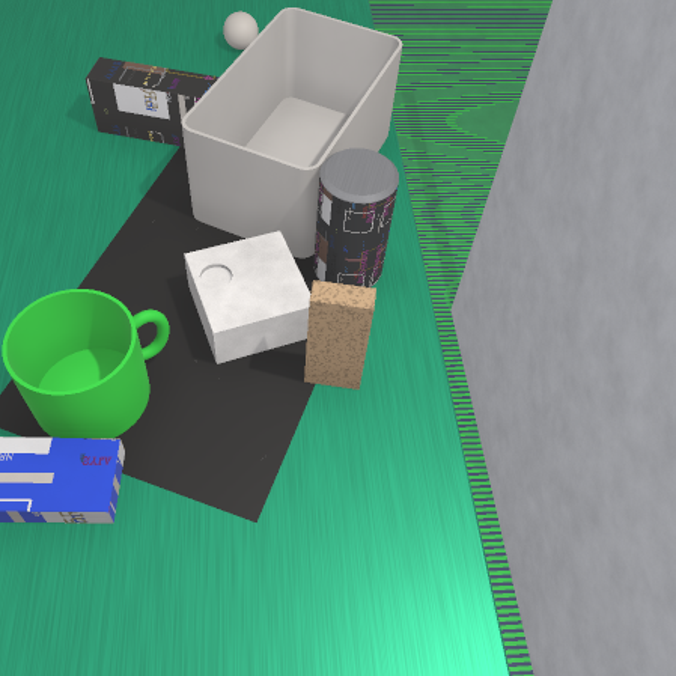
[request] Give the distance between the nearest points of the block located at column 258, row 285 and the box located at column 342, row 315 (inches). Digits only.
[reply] 1.0
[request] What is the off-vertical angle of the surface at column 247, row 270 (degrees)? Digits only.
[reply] 90
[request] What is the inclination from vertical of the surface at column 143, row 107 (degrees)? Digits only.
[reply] 0
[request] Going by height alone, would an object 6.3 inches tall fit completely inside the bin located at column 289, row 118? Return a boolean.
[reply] False
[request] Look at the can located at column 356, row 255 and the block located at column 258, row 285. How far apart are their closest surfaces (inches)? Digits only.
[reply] 1.1
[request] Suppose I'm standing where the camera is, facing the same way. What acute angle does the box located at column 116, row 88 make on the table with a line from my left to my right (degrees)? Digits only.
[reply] 11
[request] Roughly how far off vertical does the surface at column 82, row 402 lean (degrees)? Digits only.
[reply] 0
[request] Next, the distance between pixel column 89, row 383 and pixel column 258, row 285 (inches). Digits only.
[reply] 6.5
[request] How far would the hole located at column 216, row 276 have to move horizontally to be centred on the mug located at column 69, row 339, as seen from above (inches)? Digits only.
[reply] 5.4
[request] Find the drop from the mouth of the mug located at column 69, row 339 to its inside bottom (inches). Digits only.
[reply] 3.0
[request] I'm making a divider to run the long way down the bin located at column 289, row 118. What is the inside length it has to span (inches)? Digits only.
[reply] 8.6
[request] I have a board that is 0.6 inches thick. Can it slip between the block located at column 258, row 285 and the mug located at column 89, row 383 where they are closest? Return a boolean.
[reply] True
